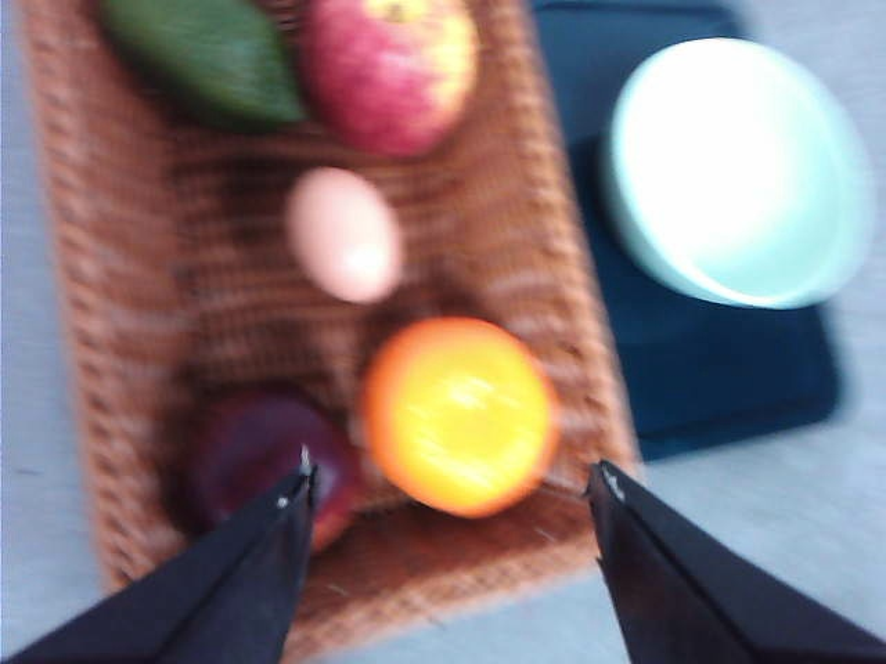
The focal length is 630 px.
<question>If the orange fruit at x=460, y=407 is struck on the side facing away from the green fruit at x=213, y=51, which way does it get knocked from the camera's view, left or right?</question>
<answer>Left</answer>
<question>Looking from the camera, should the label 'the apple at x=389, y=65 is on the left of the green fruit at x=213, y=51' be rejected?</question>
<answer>Yes</answer>
